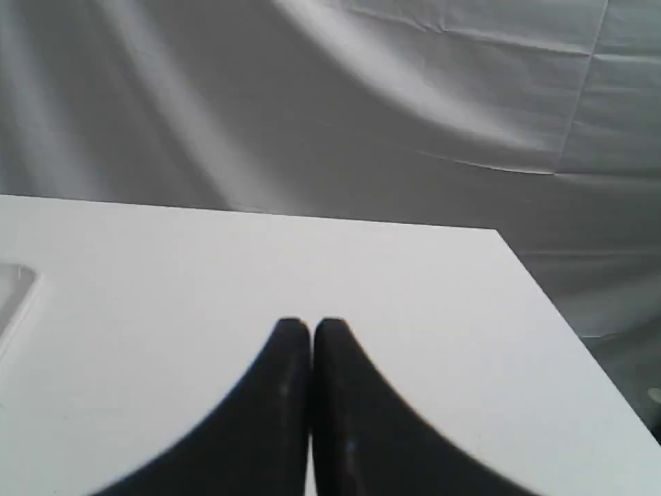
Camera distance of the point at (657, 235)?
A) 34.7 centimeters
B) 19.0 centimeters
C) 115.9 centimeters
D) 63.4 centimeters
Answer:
C
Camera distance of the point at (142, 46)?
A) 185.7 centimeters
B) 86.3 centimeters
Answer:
B
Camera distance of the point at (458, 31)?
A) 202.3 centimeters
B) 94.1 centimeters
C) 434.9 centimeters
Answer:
B
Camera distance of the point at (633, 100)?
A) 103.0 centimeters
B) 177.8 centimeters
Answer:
A
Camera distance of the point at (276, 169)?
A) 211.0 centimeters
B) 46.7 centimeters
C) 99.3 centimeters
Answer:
C
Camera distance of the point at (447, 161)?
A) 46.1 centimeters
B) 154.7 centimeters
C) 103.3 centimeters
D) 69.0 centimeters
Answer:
C
